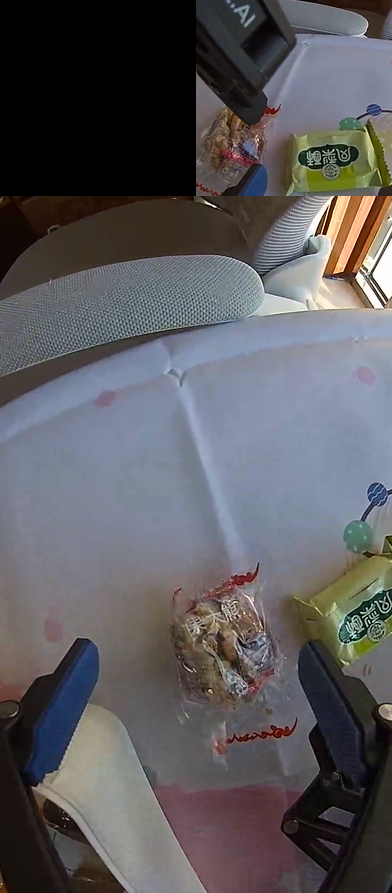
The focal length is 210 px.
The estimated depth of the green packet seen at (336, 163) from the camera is 122 mm.
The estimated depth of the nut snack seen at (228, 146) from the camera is 134 mm.
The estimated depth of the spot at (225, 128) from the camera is 142 mm.
